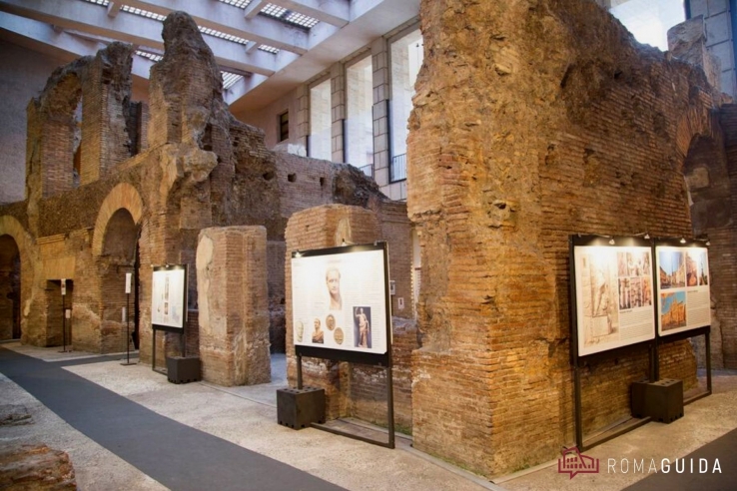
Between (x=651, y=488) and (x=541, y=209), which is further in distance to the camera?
(x=541, y=209)

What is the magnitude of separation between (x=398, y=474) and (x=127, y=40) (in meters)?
20.8

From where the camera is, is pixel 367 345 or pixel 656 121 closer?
pixel 367 345

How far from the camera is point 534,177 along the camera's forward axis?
4.97m

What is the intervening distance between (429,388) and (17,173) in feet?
67.9

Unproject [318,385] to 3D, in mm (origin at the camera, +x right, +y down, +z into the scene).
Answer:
(-574, 1596, 6203)

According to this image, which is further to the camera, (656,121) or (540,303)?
(656,121)

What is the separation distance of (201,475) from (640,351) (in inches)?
191

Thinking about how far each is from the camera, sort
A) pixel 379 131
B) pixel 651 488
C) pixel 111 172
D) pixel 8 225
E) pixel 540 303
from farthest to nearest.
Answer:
1. pixel 379 131
2. pixel 8 225
3. pixel 111 172
4. pixel 540 303
5. pixel 651 488

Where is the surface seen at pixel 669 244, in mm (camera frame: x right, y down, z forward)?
(3407, -17, 6172)

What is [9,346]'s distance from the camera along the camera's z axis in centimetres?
1430

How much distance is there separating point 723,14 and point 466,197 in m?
12.9

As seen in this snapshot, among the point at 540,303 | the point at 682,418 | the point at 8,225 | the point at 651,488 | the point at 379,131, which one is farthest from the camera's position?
the point at 379,131

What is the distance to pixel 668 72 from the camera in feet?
23.9

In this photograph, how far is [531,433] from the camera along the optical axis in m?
4.57

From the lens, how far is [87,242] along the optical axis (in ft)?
41.5

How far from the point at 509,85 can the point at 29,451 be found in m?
4.75

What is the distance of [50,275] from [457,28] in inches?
516

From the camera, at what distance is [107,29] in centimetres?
1894

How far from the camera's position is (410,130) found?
5.23 metres

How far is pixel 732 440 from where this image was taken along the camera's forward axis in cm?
514

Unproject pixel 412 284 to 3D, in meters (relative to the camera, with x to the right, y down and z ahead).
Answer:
(1.26, 1.12, 15.52)

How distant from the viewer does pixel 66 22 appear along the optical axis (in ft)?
60.1
